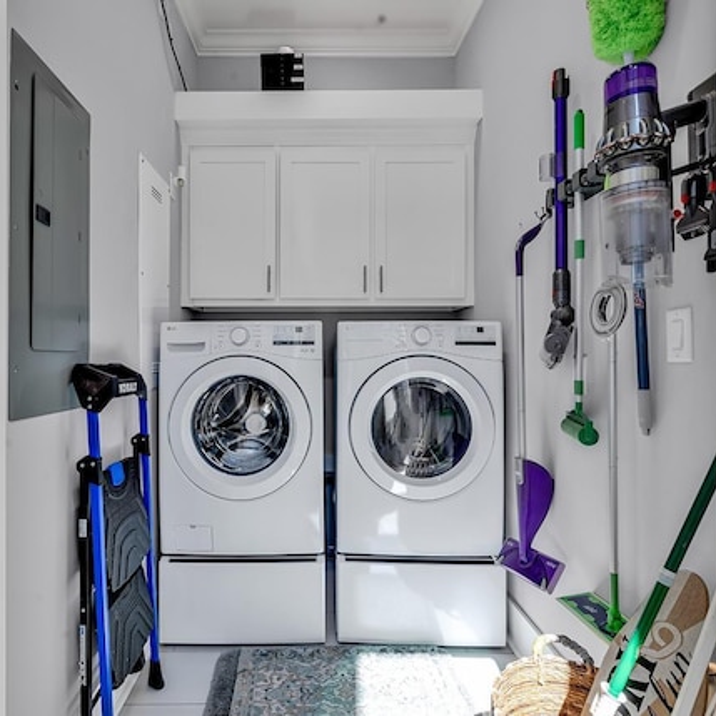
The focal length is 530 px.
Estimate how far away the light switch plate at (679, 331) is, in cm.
116.0
